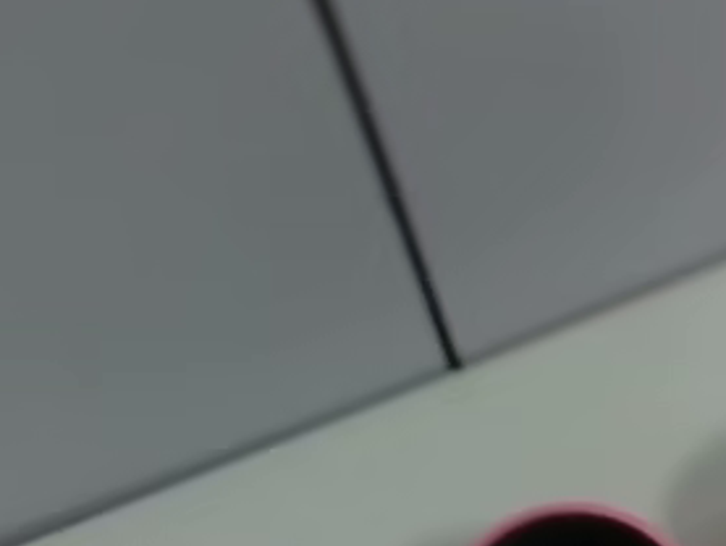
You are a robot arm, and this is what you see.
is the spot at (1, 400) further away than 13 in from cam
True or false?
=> True
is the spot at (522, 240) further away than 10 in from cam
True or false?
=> True
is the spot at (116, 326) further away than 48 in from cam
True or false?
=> False
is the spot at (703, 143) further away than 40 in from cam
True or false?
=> False
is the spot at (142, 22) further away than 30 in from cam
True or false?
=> False
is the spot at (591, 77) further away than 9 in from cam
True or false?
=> True
